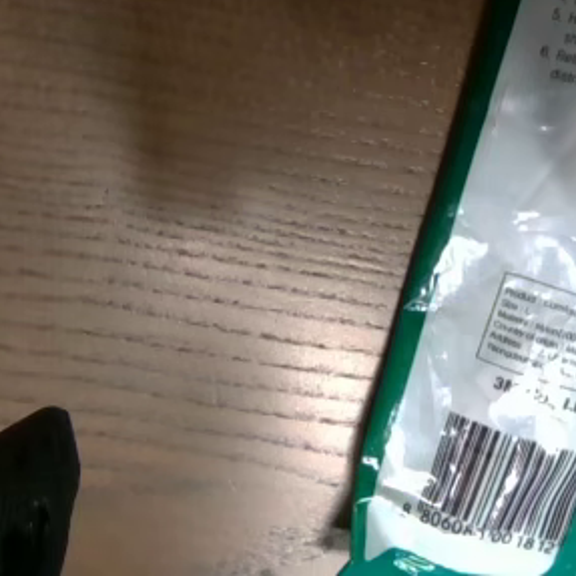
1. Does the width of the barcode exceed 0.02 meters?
Yes.
